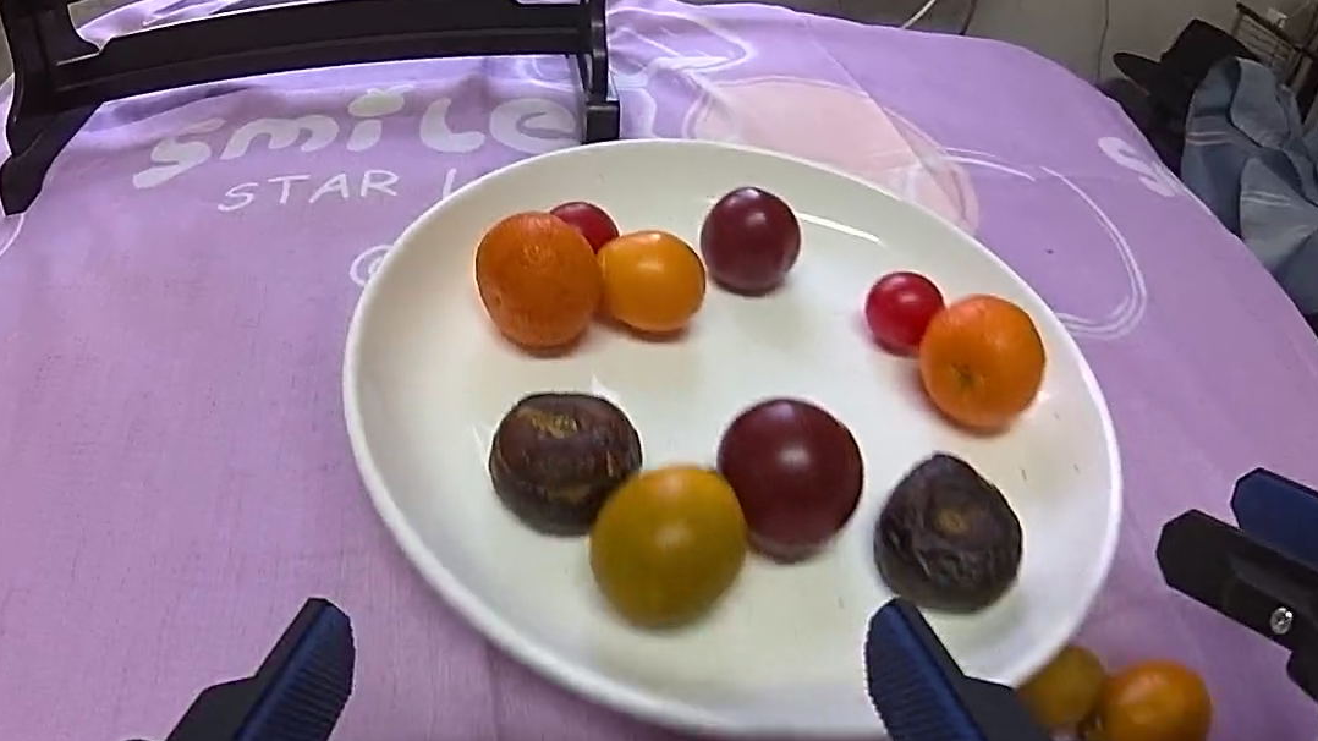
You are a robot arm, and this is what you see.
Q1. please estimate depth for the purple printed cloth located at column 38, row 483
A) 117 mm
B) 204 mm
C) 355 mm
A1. B) 204 mm

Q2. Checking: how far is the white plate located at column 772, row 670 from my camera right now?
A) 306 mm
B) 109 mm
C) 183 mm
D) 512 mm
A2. C) 183 mm

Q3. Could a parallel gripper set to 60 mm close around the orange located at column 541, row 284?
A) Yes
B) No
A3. A) Yes

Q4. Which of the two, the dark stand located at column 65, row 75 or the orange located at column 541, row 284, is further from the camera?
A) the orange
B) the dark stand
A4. B) the dark stand

